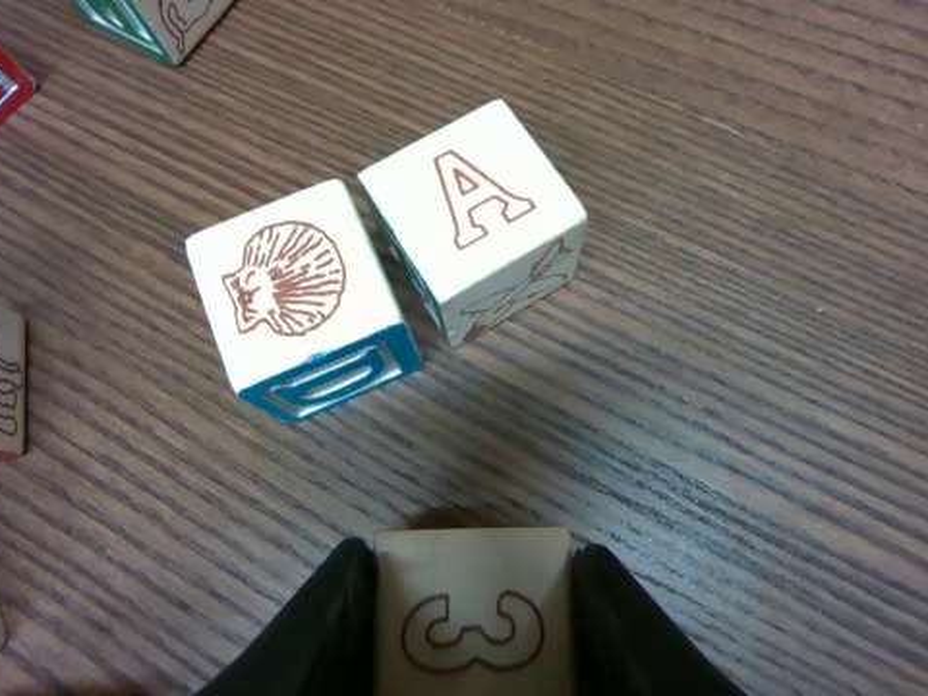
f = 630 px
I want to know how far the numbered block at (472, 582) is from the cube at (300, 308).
Around 52 millimeters.

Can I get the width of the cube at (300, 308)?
The cube at (300, 308): about 29 millimeters.

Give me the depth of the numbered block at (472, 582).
85 millimeters from the camera.

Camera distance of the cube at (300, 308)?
Looks like 104 millimeters.

